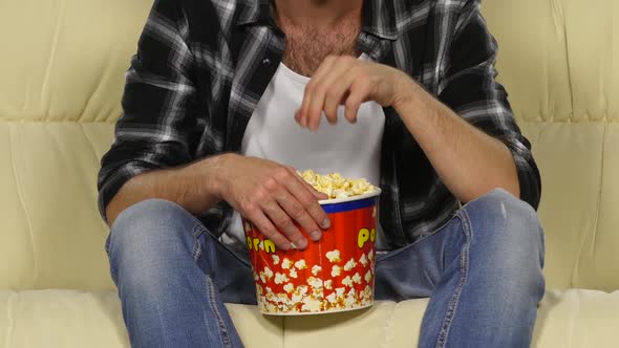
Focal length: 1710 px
The white t-shirt at column 307, row 144 is further than the popcorn bucket at column 320, row 263 by how much? [metres] Just the number. -> 0.41
Compute the depth of the spot at pixel column 533, row 288 in camera coordinates. [metres] Just the number. -> 2.24
Looking at this photo, what's the depth of the spot at pixel column 86, row 162? [metres] Just the number. -> 3.01
The spot at pixel column 598, row 147 is how far from the camera? [metres] Just the number. -> 2.99
Estimate the real-world distance between the popcorn bucket at column 320, row 263 and the white t-shirt at column 307, row 144. [metres] Just the number. -> 0.44
From the camera, how far is the spot at pixel column 407, row 8? [metres] Just the number. -> 2.71
